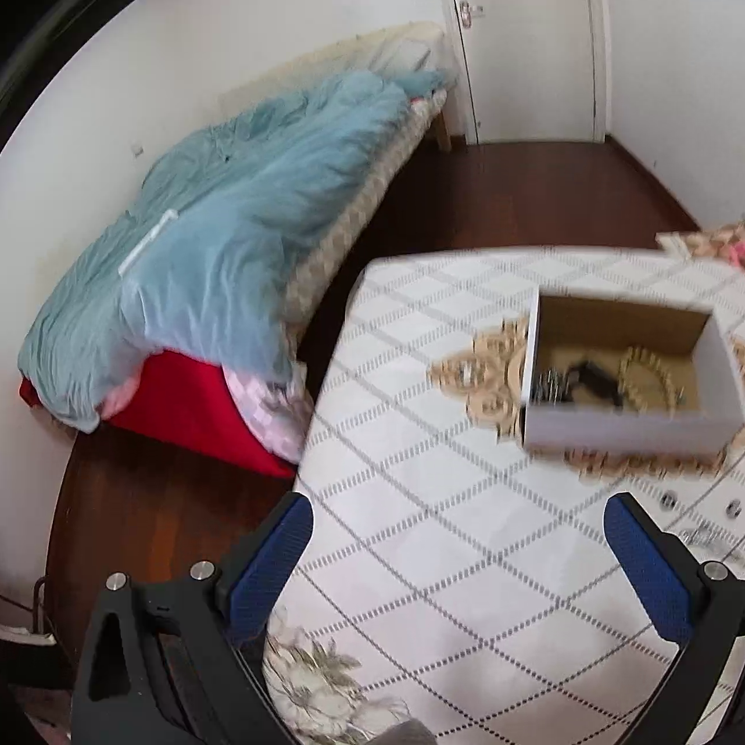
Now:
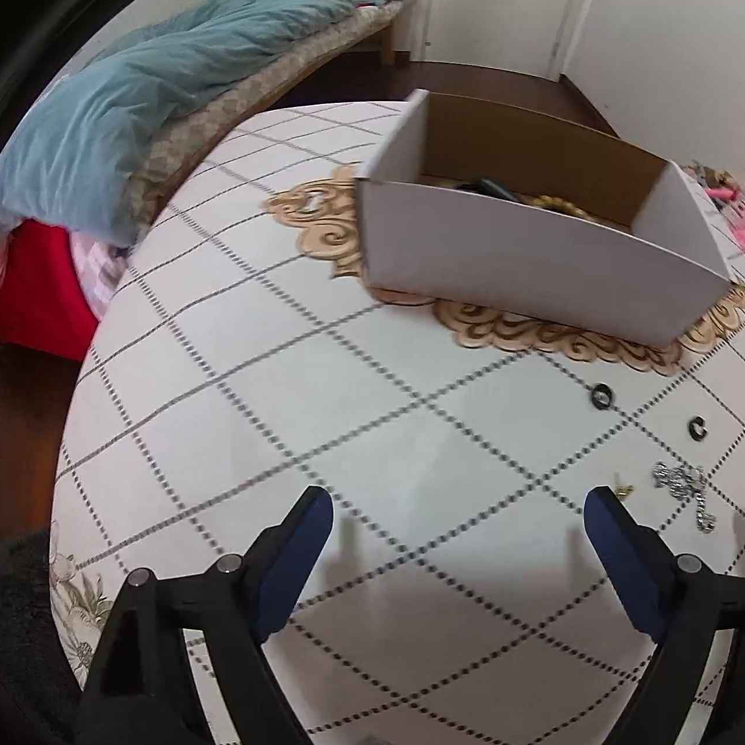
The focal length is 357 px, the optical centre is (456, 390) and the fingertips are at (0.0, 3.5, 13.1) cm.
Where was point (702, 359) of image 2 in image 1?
[741, 455]
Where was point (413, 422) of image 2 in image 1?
[558, 531]
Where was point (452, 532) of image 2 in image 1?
[583, 589]
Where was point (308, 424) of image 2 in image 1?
[497, 536]
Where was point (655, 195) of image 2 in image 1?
[703, 336]
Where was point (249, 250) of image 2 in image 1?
[428, 415]
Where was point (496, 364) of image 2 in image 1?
[604, 489]
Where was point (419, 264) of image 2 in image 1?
[557, 439]
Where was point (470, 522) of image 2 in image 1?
[592, 584]
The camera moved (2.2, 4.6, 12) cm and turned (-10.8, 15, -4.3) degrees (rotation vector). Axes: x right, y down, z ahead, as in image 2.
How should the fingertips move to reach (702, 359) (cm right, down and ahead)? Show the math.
In image 1: (741, 455)
Lens distortion: too large to triangulate
Depth ≈ 19.6 cm
Right of the camera ≈ 16.4 cm
Down from the camera ≈ -2.1 cm
From the fingertips = (right, down, depth) − fingertips = (16.4, -2.1, 19.6) − (0.0, 3.5, 13.1) = (16.4, -5.6, 6.5) cm
If I closed now, would that point be between the fingertips? no
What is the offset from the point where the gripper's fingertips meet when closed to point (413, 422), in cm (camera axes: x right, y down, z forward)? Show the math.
In image 1: (558, 531)
Lens distortion: too large to triangulate
Depth ≈ 15.6 cm
Right of the camera = (x − centre x) × depth ÷ focal length = (413 − 456) × 15.6 ÷ 357 = -1.9 cm
Down from the camera = (y − centre y) × depth ÷ focal length = (422 − 390) × 15.6 ÷ 357 = 1.4 cm
From the fingertips = (right, down, depth) − fingertips = (-1.9, 1.4, 15.6) − (0.0, 3.5, 13.1) = (-1.9, -2.1, 2.5) cm
If I closed now, would that point be between the fingertips? no
